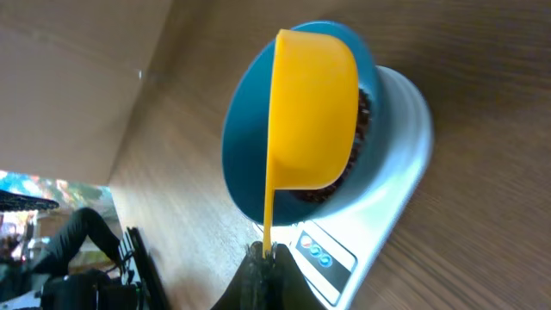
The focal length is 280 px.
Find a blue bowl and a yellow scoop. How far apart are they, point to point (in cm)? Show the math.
Blue bowl: at (245, 126), depth ≈ 29.7 cm
Yellow scoop: at (314, 74), depth ≈ 10.0 cm
Gap across the image ≈ 4.4 cm
Depth gap = 29.7 − 10.0 = 19.7 cm
Distance = √(gap across the image² + depth gap²) = √(4.4² + 19.7²) = 20.2 cm
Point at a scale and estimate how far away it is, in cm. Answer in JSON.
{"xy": [333, 241], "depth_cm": 26.1}
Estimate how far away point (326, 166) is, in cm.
10.3
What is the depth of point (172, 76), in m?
0.711
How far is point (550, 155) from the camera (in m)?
0.185
